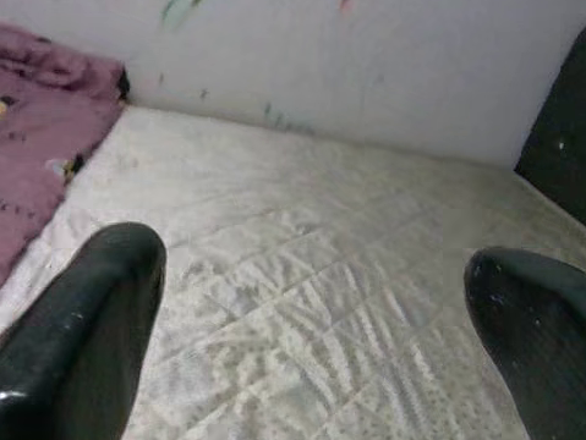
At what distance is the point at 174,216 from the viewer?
3.007ft

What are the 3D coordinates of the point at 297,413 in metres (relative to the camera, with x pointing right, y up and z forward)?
(0.005, -0.232, 0.589)

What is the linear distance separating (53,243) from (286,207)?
0.467 m

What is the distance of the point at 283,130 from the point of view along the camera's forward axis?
4.944 feet

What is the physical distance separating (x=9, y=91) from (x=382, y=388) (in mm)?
1073

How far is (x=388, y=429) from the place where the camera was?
1.966ft

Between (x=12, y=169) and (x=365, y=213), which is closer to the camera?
(x=12, y=169)

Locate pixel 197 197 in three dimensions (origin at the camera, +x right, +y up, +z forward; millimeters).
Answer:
(-194, 46, 1004)

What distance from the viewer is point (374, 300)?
83.0cm

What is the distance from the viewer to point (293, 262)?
874 mm

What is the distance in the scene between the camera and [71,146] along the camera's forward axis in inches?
39.54

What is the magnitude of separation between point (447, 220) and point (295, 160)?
41.2 centimetres

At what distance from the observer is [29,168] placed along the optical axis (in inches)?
34.88

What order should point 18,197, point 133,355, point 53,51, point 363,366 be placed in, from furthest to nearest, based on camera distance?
point 53,51
point 18,197
point 363,366
point 133,355

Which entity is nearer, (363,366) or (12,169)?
(363,366)

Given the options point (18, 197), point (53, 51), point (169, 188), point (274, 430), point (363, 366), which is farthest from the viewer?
point (53, 51)

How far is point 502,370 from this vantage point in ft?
0.307

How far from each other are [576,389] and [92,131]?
1157 millimetres

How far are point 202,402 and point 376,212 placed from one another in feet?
2.232

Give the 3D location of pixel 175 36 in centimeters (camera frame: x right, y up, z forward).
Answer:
(-31.7, 49.5, 133.8)

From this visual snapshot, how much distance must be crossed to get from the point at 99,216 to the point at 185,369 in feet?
1.230

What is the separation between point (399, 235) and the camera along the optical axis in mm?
1065

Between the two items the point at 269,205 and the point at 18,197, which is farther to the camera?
the point at 269,205
